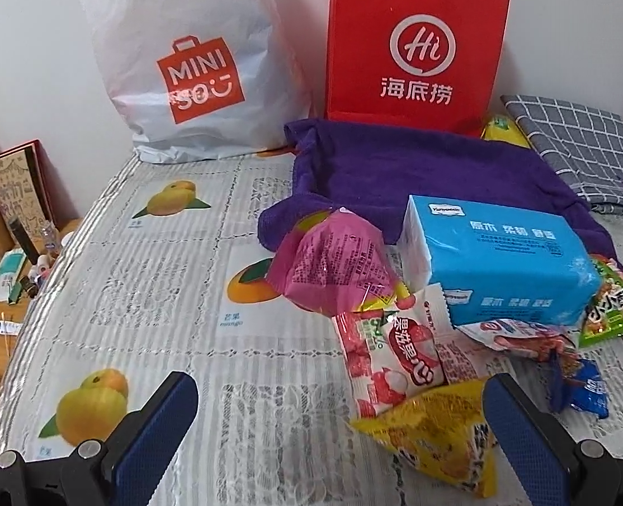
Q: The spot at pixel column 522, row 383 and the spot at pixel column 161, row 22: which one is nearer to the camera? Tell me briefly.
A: It's the spot at pixel column 522, row 383.
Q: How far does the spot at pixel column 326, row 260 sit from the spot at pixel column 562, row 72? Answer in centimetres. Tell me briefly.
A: 61.5 cm or so.
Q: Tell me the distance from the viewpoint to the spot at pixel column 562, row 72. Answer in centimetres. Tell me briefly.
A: Close to 44.9 cm.
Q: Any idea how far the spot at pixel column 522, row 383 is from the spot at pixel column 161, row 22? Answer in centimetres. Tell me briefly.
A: About 47.7 cm, straight-line.
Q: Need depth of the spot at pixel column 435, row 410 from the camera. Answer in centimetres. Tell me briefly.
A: Looks like 13.7 cm.
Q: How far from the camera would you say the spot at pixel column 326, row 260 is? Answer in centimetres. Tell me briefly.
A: Roughly 21.5 cm.
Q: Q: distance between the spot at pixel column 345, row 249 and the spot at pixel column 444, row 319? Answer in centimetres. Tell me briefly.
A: 7.7 cm
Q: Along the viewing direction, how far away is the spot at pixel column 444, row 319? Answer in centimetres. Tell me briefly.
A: It's 20.2 cm away.
